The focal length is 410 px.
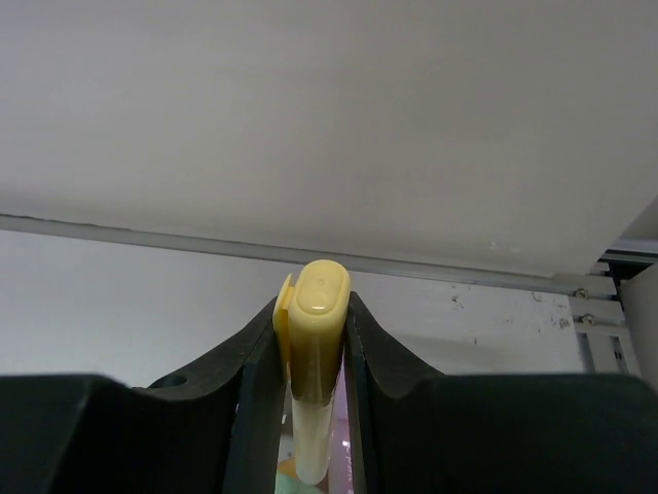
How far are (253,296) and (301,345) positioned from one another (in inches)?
11.84

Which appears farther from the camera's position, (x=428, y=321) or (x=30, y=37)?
(x=428, y=321)

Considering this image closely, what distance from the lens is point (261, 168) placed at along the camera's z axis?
0.365m

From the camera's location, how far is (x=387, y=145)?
322mm

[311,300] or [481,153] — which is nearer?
[311,300]

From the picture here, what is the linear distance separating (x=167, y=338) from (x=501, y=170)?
1.088 feet

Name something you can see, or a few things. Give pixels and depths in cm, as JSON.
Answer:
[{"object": "yellow highlighter", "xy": [317, 341], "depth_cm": 11.3}]

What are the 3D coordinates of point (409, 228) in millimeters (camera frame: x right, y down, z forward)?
(77, -20, 399)

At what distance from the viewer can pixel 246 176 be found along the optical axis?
1.236 feet

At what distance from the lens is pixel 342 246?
43.9cm

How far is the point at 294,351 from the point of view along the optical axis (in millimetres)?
120

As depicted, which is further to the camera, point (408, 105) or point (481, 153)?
point (481, 153)

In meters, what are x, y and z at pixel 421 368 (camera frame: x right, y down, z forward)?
(0.018, 0.024, 0.081)

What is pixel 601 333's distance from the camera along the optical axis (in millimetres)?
397

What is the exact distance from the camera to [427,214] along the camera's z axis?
378mm

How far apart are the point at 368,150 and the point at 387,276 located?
0.467 ft

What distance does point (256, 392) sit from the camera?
0.085 metres

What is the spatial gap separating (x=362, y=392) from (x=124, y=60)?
1.055 ft
